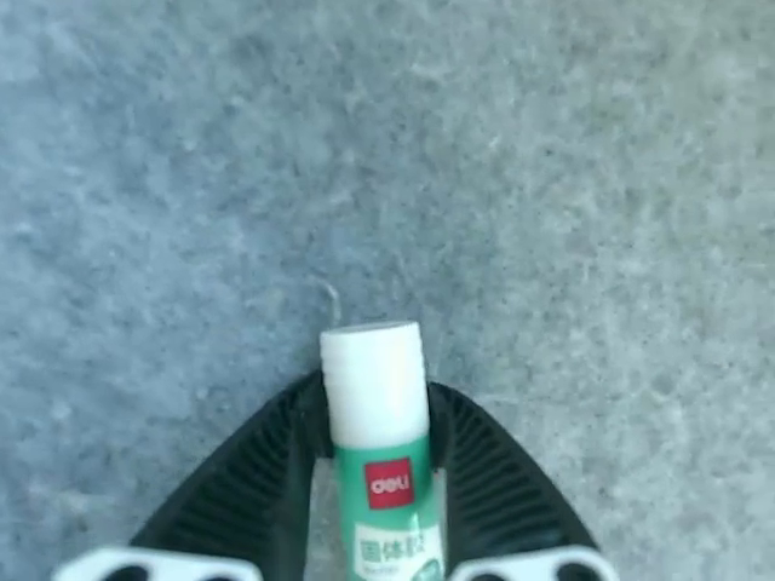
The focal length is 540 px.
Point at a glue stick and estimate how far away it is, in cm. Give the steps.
Pixel: (373, 363)
Edge pixels: (336, 460), (429, 449)
Apparent size = sqrt((429 - 336)^2 + (460 - 449)^2) = 94 px
Real size: about 2.0 cm
Distance = focal length * real size / apparent size = 540 * 2.0 / 94 = 11.5 cm
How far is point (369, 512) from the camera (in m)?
0.12
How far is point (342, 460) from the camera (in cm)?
12.0
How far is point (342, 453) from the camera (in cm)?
11.9
